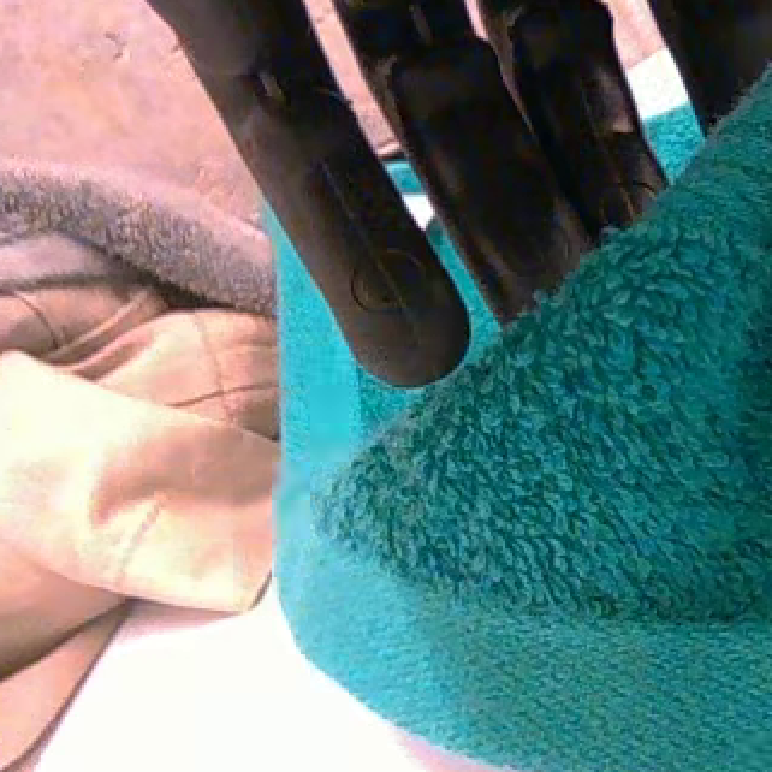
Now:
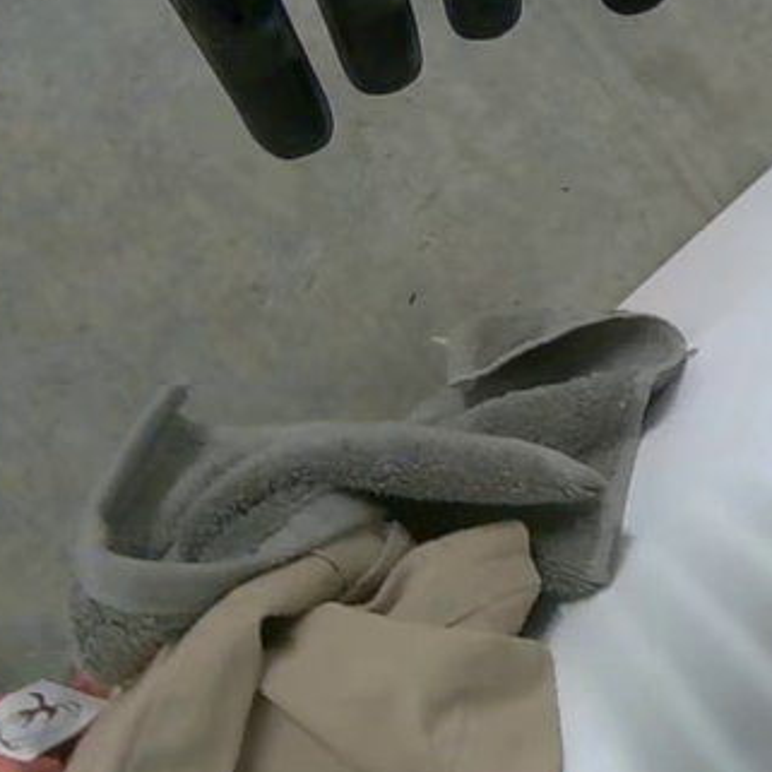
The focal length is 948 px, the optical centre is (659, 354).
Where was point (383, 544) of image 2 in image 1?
[121, 306]
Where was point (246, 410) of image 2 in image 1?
hidden
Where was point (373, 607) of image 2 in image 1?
[81, 369]
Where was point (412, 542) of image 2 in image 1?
[161, 311]
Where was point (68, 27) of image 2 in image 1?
out of view
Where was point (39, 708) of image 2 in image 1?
out of view
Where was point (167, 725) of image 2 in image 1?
out of view
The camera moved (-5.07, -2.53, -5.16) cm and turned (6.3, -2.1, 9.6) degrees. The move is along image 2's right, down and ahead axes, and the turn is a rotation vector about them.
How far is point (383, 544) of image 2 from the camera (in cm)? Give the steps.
Match in image 1: (121, 306)
Lens distortion: small
With the camera's turn undone = (121, 306) rotated by (-6.3, 2.1, -9.6) degrees = (171, 496)
Disparity in x = 171 − 383 = -212 px
Pixels from centre = 171 − 659 = -488 px
Depth = (focal length × move right − pixels from centre × move ahead) ÷ disparity = (948 × (-5.07) − (-488) × (-5.16)) ÷ (-212) = (-4806.36 − 2518.08) ÷ (-212) = -7324.44 ÷ (-212) = 34.5 cm
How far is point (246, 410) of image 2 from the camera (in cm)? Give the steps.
Match in image 1: hidden, so can't triangulate
Estimated depth ≈ 61.8 cm
